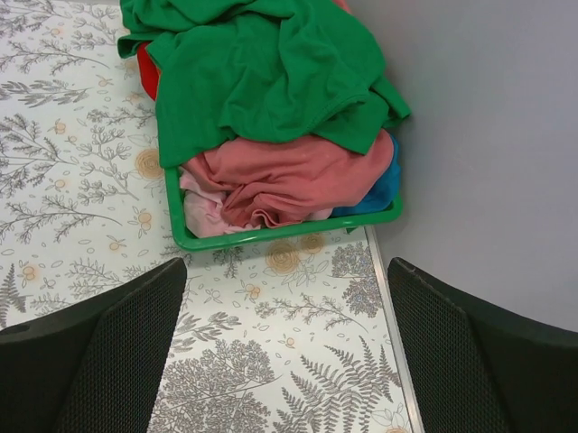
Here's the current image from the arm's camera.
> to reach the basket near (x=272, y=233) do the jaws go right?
no
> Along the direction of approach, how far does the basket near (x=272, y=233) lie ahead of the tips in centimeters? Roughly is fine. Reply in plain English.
13 cm.
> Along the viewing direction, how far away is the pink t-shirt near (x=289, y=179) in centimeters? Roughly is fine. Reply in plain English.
Close to 33 cm.
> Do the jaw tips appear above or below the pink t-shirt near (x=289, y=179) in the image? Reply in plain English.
The jaw tips appear below the pink t-shirt near (x=289, y=179) in the image.
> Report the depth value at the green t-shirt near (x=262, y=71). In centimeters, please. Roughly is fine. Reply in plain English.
The camera is 31 cm from the green t-shirt near (x=262, y=71).
